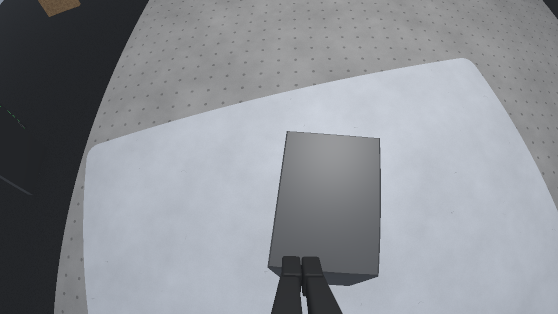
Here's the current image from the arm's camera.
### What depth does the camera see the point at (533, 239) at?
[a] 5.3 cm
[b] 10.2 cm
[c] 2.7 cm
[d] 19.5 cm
[d] 19.5 cm

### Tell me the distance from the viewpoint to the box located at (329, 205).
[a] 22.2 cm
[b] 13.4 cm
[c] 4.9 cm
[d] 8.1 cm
[b] 13.4 cm

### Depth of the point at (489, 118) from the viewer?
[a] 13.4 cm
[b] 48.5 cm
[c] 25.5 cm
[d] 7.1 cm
[c] 25.5 cm

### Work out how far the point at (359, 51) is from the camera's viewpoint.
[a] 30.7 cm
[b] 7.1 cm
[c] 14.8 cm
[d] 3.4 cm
[a] 30.7 cm

